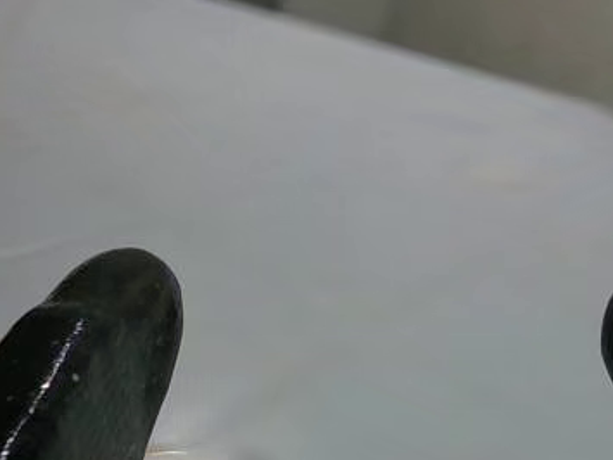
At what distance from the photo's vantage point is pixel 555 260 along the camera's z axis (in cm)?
42.7

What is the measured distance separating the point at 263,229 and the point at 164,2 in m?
0.482

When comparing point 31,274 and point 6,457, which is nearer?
point 6,457

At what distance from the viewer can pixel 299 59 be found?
0.724 metres

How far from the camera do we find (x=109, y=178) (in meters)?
0.355

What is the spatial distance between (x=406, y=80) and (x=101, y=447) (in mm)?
742

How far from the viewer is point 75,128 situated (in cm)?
39.6

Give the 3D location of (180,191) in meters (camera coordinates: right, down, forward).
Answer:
(-0.064, -0.020, 0.365)

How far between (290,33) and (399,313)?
53.9cm

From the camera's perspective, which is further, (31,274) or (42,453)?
(31,274)

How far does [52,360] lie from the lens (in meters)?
0.069

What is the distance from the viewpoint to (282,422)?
232mm

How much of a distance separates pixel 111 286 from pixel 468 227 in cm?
36.6

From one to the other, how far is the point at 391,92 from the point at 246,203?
38.4 centimetres

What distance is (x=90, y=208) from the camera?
0.324 m

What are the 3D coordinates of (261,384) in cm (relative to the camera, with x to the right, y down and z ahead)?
(-1.5, 5.4, 24.7)

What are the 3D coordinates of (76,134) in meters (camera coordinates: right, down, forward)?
(-0.125, -0.053, 0.389)

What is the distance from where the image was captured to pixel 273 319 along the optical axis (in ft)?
0.939

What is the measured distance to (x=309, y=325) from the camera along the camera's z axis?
28.8 centimetres

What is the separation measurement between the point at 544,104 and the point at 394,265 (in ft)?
1.955
